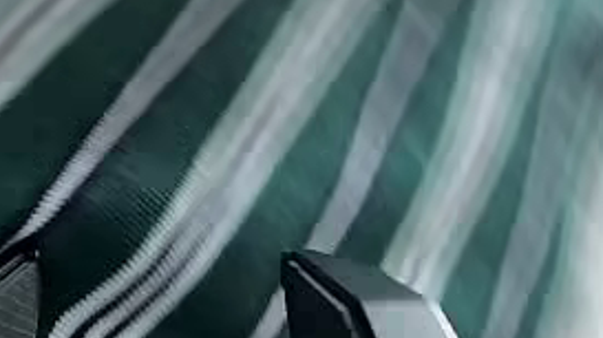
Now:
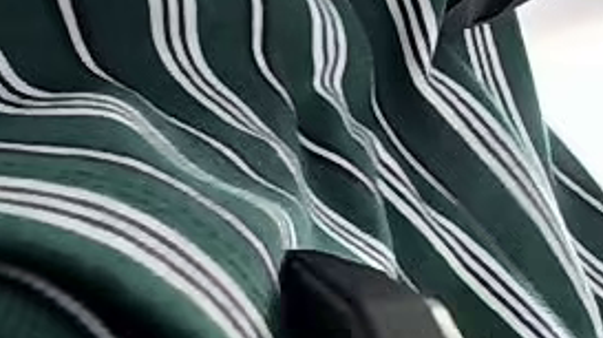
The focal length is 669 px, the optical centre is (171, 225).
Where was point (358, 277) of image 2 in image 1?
on the gripper
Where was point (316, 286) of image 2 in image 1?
on the gripper
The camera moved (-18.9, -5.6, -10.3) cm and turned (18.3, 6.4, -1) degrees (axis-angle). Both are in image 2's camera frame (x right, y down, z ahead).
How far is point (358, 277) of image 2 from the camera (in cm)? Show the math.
Match in image 1: it moves with the camera, so can't triangulate
Estimated depth ≈ 7.7 cm
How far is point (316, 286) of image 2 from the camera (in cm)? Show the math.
Match in image 1: it moves with the camera, so can't triangulate
Estimated depth ≈ 7.3 cm
